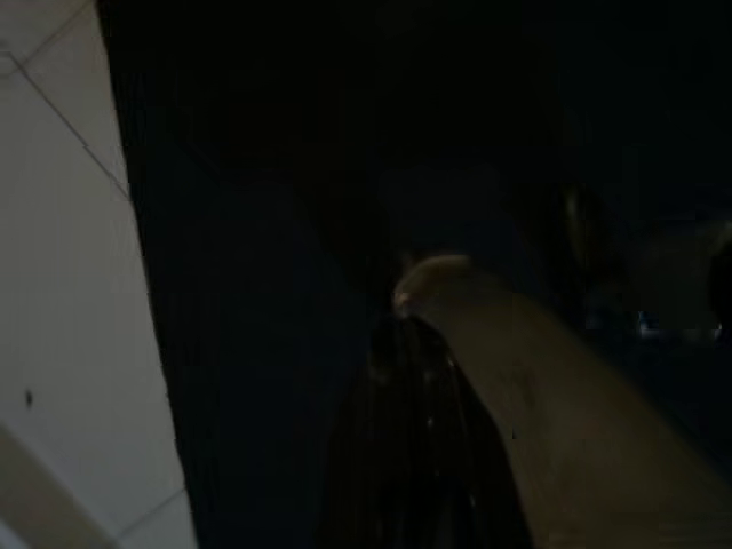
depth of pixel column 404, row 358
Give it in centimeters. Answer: About 8.6 cm
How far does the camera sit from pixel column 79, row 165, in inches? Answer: About 22.6 in
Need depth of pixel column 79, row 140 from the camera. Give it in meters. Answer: About 0.569 m
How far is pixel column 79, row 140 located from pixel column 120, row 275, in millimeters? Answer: About 176 mm
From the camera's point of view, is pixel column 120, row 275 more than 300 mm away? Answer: Yes
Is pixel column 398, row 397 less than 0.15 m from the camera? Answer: Yes
